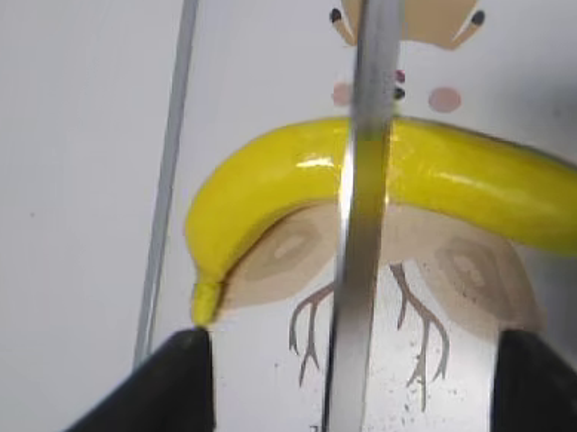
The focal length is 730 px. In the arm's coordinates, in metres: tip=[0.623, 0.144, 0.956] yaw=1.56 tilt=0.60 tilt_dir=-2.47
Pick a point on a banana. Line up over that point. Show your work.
Banana: at (407, 175)
Going straight down, the gripper lands at: (525, 315)
Gap right in the picture ~ -0.037 m
Gap up in the picture ~ 0.053 m
Picture right, in the arm's axes = (cos(yaw), sin(yaw)) = (cos(1.56), sin(1.56)) = (0.011, 1.000)
Picture up, in the arm's axes = (-sin(yaw), cos(yaw)) = (-1.000, 0.011)
Move = gap right * picture right + gap up * picture up = -0.037 * (0.011, 1.000) + 0.053 * (-1.000, 0.011) = (-0.053, -0.036) m
New position = tip + move = (0.623, 0.144) + (-0.053, -0.036) = (0.570, 0.108) m
Length of the move = sqrt((-0.053)**2 + (-0.036)**2) = 0.064 m
Already lined up (within 0.02 m)? 0.064 >= 0.02, so no
